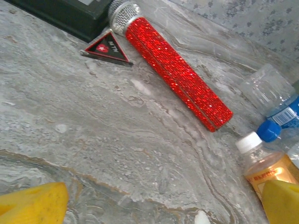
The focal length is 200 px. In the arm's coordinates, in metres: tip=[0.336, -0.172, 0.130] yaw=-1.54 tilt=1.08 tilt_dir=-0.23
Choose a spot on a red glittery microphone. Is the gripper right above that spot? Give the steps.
Red glittery microphone: at (173, 69)
Going straight down, the gripper lands at: (112, 216)
Offset right in the image: about 0.049 m
Offset up in the image: about 0.173 m
Image right, in the arm's axes = (cos(yaw), sin(yaw)) = (cos(-1.54), sin(-1.54)) = (0.031, -1.000)
Image up, in the arm's axes = (-sin(yaw), cos(yaw)) = (1.000, 0.031)
Move = offset right * image right + offset up * image up = 0.049 * (0.031, -1.000) + 0.173 * (1.000, 0.031) = (0.175, -0.044) m
New position = tip + move = (0.336, -0.172) + (0.175, -0.044) = (0.511, -0.216) m
Length of the move = sqrt(0.175^2 + (-0.044)^2) = 0.180 m
Lined up (within 0.02 m)? 0.180 >= 0.02, so no
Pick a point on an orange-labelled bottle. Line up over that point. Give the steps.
Orange-labelled bottle: at (270, 171)
Going straight down, the gripper lands at: (112, 216)
Offset right in the image: about 0.164 m
Offset up in the image: about 0.048 m
Image right, in the arm's axes = (cos(yaw), sin(yaw)) = (cos(-1.54), sin(-1.54)) = (0.031, -1.000)
Image up, in the arm's axes = (-sin(yaw), cos(yaw)) = (1.000, 0.031)
Move = offset right * image right + offset up * image up = 0.164 * (0.031, -1.000) + 0.048 * (1.000, 0.031) = (0.053, -0.163) m
New position = tip + move = (0.336, -0.172) + (0.053, -0.163) = (0.389, -0.335) m
Length of the move = sqrt(0.053^2 + (-0.163)^2) = 0.171 m
Lined up to begin with (within 0.02 m)? 0.171 >= 0.02, so no
